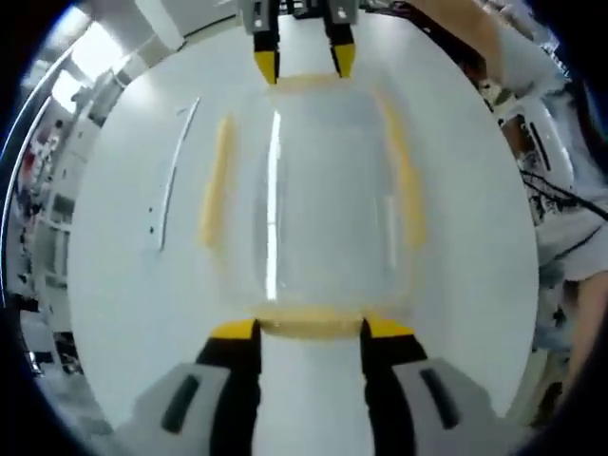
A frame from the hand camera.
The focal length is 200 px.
Out of the surface at (450, 187) and the surface at (189, 161), the one further from the camera is the surface at (189, 161).
The distance separating the storage box at (309, 204) and the surface at (324, 235) is roughly 0.04 m.
Between the surface at (140, 183) and the storage box at (309, 204), the object deeper in the scene is the surface at (140, 183).
The depth of the surface at (324, 235) is 0.20 m.
The range from the camera to the surface at (330, 199) is 0.21 m.
The surface at (334, 225) appears at a camera distance of 0.20 m.
Along the camera's viewing axis, the surface at (327, 208) is 0.21 m out.
